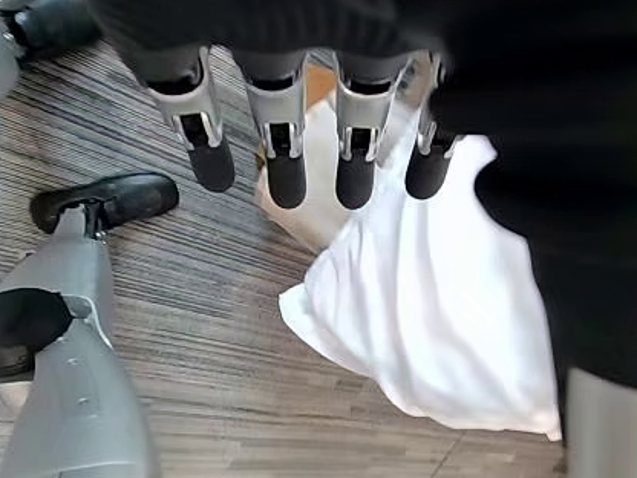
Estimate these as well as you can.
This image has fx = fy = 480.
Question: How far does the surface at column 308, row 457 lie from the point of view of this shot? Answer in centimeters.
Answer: About 100.3 centimeters

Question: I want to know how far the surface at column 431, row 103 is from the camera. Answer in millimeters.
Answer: About 77 millimeters

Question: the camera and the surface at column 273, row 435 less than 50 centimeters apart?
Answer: Nope

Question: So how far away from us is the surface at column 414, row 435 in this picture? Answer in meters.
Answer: About 1.116 meters

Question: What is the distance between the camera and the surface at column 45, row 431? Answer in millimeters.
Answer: About 288 millimeters

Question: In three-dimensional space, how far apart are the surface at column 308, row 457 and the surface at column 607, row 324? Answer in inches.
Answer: About 40.9 inches

